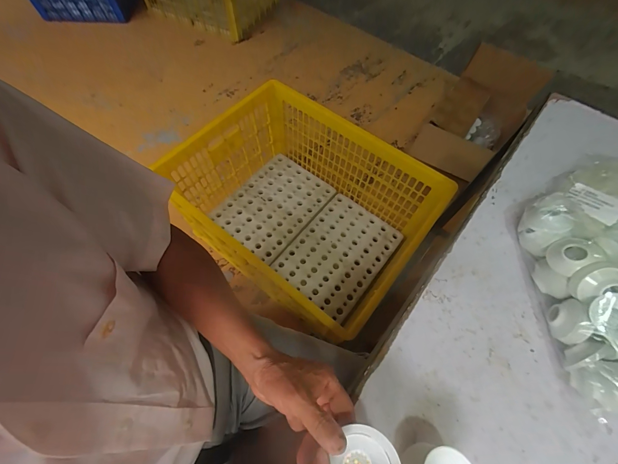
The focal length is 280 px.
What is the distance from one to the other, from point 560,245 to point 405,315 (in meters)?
0.237

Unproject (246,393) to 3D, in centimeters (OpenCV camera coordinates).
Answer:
(-10.1, 26.3, 45.6)

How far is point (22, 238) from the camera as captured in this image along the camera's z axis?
6.79 inches

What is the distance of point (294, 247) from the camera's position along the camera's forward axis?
4.028ft

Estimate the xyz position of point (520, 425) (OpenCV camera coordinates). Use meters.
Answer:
(0.262, 0.240, 0.348)

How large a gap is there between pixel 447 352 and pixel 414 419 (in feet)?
0.320

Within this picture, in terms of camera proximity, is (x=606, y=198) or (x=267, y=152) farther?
(x=267, y=152)

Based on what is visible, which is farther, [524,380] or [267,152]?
[267,152]

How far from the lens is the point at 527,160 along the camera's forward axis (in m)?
0.547

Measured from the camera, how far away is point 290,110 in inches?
47.41

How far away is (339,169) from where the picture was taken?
1283 millimetres

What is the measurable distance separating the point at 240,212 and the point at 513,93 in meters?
1.432

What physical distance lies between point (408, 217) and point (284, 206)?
0.556m

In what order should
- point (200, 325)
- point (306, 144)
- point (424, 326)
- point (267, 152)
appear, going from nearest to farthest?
point (200, 325)
point (424, 326)
point (306, 144)
point (267, 152)

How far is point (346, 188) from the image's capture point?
1352 millimetres

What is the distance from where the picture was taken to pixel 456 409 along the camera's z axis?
14.04 inches

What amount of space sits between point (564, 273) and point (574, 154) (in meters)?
0.317

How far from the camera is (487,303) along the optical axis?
1.380 feet

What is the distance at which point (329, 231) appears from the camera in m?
1.281

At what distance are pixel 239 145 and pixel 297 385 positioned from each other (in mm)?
1101

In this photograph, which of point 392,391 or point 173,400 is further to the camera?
point 392,391

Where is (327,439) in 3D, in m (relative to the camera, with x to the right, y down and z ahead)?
(0.016, 0.180, 0.243)

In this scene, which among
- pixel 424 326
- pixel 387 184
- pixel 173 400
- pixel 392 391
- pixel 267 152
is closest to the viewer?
pixel 173 400
